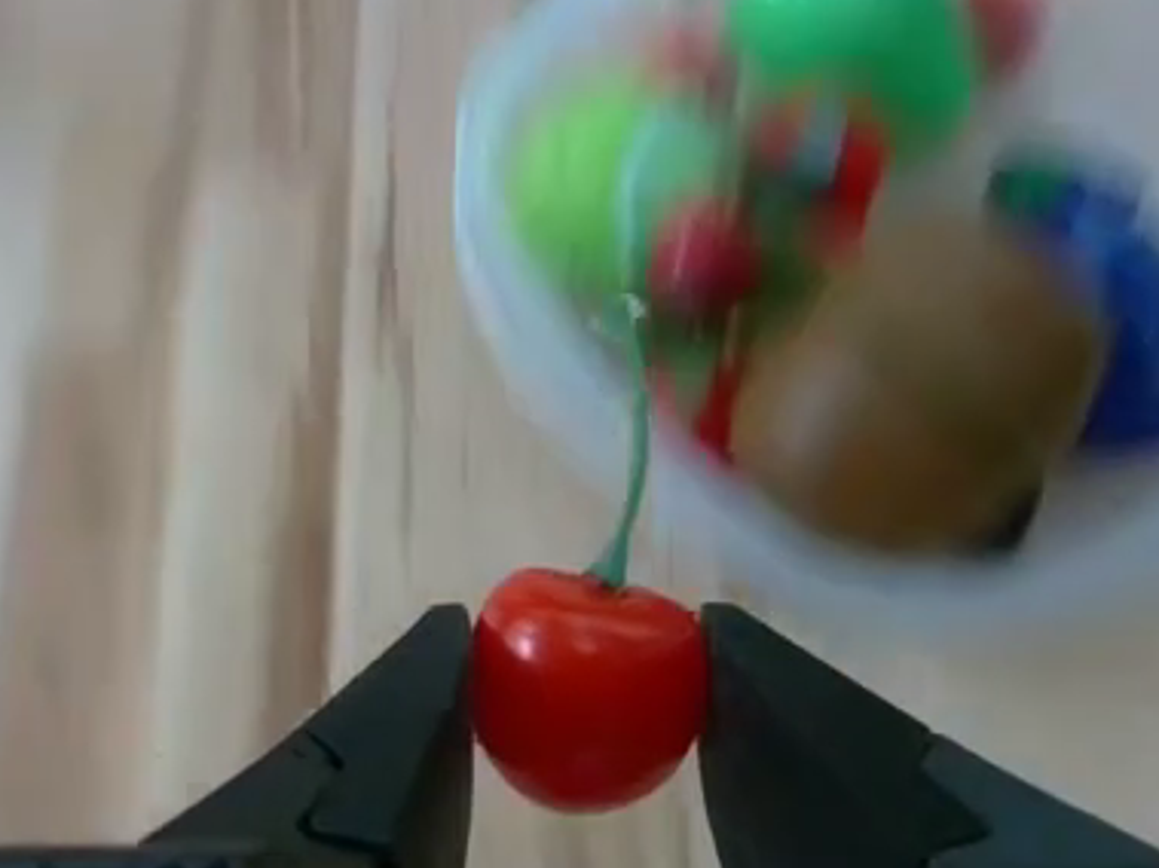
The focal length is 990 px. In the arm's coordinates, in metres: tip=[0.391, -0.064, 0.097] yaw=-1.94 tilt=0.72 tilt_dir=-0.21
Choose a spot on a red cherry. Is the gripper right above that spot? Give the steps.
Red cherry: at (588, 686)
Going straight down, the gripper lands at: (604, 660)
Offset right in the image ≈ -0.001 m
Offset up in the image ≈ -0.006 m
Image right, in the arm's axes = (cos(yaw), sin(yaw)) = (cos(-1.94), sin(-1.94)) = (-0.361, -0.933)
Image up, in the arm's axes = (-sin(yaw), cos(yaw)) = (0.933, -0.361)
Move = offset right × image right + offset up × image up = -0.001 × (-0.361, -0.933) + (-0.006) × (0.933, -0.361) = (-0.005, 0.003) m
Target = tip + move = (0.391, -0.064) + (-0.005, 0.003) = (0.386, -0.061) m
Distance to move = √((-0.005)² + 0.003²) = 0.006 m
Lined up (within 0.02 m)? 0.006 < 0.02, so yes
